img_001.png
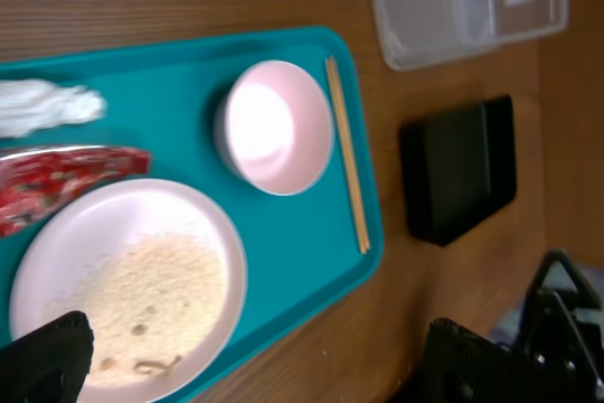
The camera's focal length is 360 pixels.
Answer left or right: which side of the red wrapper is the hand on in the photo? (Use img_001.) right
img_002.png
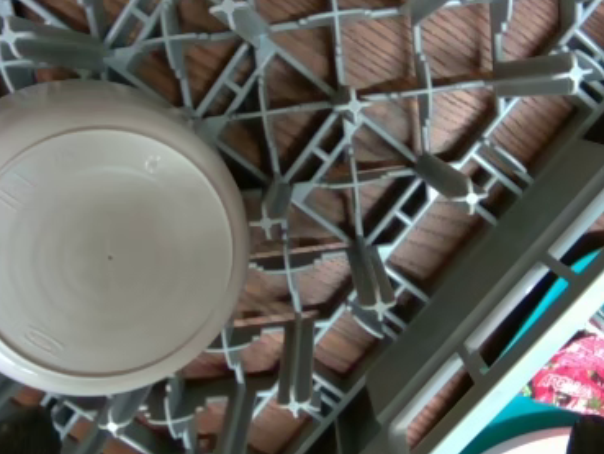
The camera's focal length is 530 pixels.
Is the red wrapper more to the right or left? right
